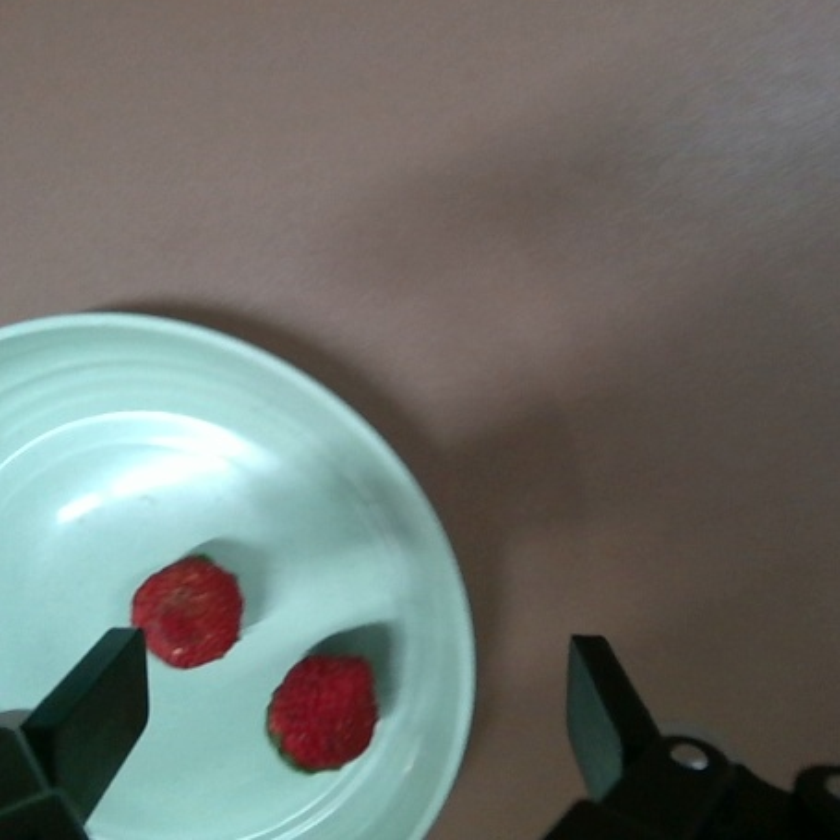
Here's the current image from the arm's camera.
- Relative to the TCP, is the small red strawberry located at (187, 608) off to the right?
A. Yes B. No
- B
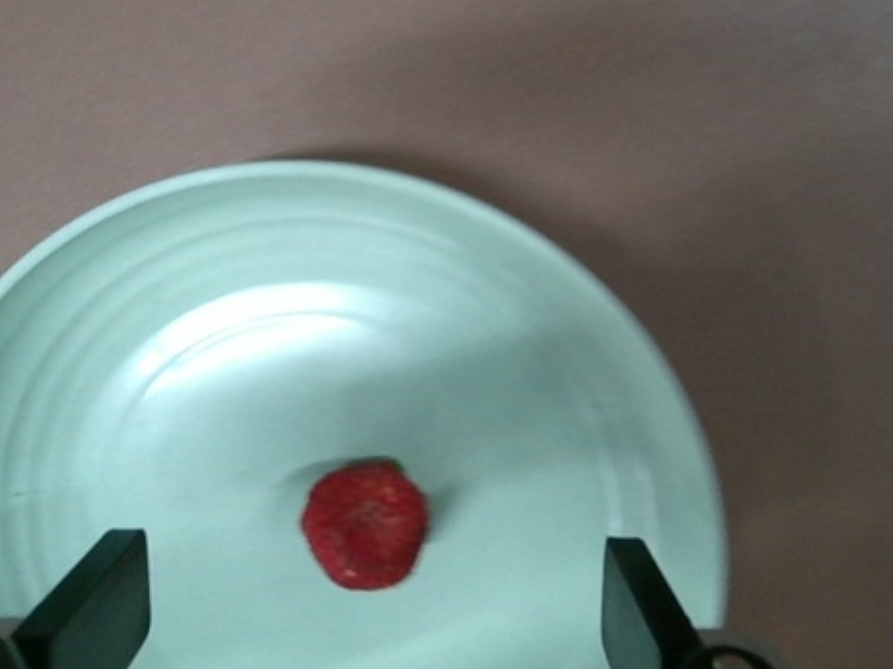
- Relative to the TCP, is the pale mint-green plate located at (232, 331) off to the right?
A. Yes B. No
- B
